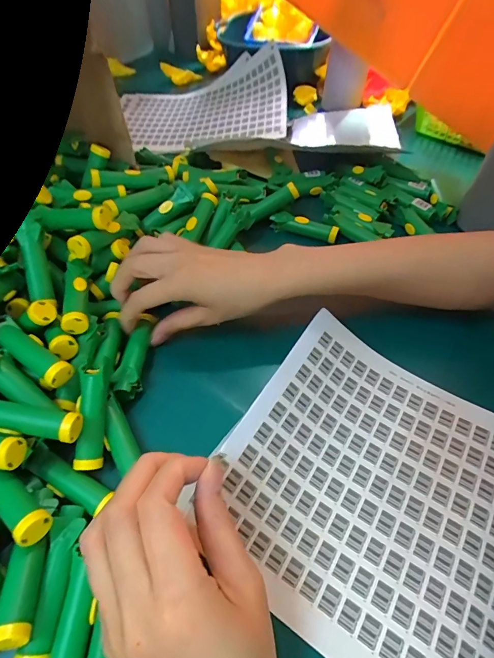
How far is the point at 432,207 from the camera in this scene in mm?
404

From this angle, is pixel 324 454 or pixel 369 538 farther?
pixel 324 454

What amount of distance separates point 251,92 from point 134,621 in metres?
0.680

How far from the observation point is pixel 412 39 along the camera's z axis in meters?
0.359

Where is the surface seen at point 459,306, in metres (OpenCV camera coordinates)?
(0.185, -0.019, 0.312)

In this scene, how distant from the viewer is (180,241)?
307 mm

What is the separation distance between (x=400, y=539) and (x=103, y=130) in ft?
1.542

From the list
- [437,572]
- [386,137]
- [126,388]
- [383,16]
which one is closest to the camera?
[437,572]

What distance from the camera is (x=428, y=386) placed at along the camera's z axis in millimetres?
303

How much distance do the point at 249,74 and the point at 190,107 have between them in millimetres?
113

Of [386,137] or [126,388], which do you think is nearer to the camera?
[126,388]

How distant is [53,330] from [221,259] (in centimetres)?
14.9

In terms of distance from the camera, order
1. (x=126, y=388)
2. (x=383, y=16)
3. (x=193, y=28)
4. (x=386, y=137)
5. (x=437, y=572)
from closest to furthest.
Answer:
1. (x=437, y=572)
2. (x=126, y=388)
3. (x=383, y=16)
4. (x=386, y=137)
5. (x=193, y=28)

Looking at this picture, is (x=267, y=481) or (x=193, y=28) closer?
(x=267, y=481)

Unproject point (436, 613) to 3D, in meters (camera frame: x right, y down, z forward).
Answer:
(0.113, 0.170, 0.215)

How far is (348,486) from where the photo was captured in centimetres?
25.8

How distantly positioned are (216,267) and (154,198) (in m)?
0.160

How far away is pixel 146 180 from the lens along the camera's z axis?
39.7 cm

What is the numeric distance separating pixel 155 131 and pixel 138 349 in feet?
1.444

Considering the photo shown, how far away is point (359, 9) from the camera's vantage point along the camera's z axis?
1.331 ft

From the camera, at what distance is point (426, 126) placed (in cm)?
52.4

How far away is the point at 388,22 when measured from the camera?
0.371 meters

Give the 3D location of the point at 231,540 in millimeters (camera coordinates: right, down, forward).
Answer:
(-8, 107, 182)
